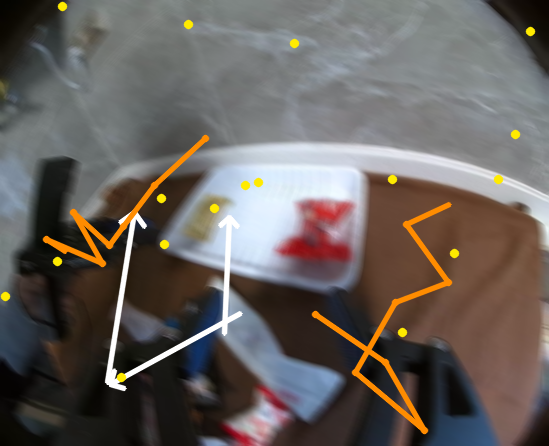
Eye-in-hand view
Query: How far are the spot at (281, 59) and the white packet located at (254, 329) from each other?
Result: 32.4 centimetres.
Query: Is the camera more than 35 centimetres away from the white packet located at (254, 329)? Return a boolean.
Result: False
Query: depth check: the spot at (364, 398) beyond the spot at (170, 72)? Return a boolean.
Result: False
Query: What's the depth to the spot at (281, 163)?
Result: 33.4 centimetres.
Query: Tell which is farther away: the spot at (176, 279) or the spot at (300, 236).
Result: The spot at (176, 279).
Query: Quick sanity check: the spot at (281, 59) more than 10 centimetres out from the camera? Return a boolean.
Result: True
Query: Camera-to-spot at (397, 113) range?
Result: 20.9 centimetres.
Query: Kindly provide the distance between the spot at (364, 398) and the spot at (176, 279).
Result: 28.0 centimetres.
